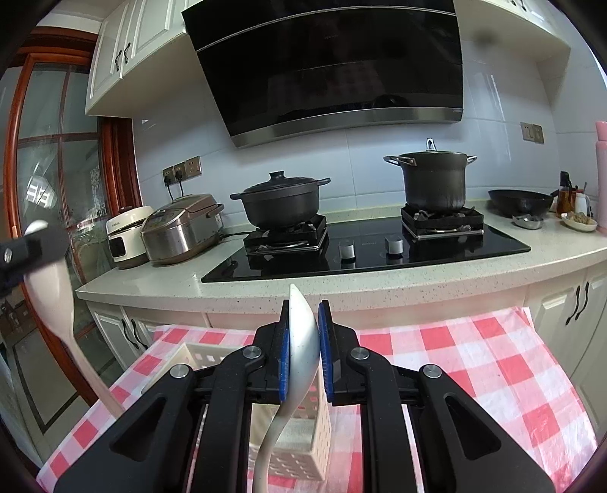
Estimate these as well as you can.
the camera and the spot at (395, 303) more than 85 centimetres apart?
no

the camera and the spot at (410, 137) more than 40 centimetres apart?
yes

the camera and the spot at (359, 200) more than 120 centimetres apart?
no

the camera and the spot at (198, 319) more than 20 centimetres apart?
yes

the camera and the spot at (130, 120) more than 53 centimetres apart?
yes

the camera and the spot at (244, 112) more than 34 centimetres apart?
yes

